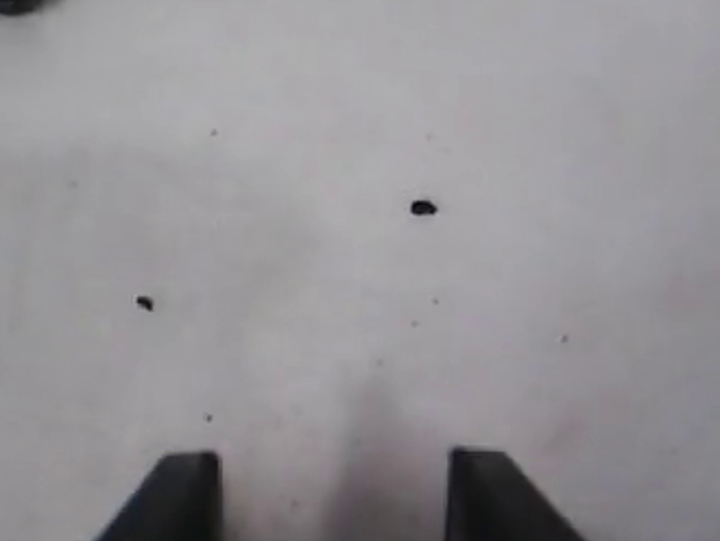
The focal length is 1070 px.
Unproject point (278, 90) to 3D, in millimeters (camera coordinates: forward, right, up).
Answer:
(206, -16, 35)

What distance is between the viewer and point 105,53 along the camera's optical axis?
0.213 m

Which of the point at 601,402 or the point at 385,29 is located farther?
the point at 385,29

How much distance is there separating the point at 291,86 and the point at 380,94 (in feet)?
0.058

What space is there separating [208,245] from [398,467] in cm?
5.3

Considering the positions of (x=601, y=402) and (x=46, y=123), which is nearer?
(x=601, y=402)

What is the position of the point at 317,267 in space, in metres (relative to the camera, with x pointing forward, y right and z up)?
(0.194, -0.008, 0.001)

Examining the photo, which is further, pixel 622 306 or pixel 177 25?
pixel 177 25

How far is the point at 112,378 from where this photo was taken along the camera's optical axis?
19.2cm

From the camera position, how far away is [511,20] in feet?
0.673

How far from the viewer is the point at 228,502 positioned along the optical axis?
0.182 m

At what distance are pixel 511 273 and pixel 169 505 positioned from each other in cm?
10.1

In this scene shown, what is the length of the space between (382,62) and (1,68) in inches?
3.05

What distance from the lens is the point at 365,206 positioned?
0.644 ft

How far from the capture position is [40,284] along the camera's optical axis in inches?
7.83

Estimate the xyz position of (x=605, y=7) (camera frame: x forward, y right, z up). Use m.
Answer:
(0.204, 0.046, 0.050)

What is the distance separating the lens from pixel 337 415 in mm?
185

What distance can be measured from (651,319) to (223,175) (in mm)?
81

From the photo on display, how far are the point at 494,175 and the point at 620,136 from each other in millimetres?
24

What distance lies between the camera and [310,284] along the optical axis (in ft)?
0.632

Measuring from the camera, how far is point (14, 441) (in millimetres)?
190
